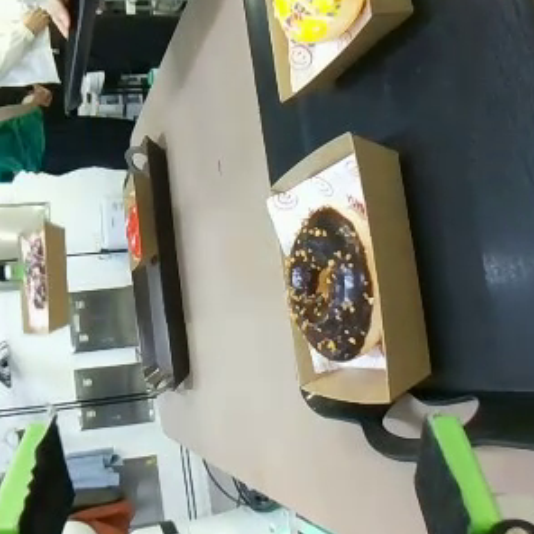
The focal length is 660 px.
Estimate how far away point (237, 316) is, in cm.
67.6
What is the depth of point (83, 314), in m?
4.231
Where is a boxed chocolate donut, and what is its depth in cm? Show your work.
Position in the image: (340, 217)
Endpoints: (326, 145), (369, 403)
Apparent size = sqrt((369 - 326)^2 + (403 - 145)^2) = 262 px
Real size ≈ 14.6 cm
Depth = focal length * real size / apparent size = 660 * 14.6 / 262 = 36.8 cm
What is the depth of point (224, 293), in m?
0.718
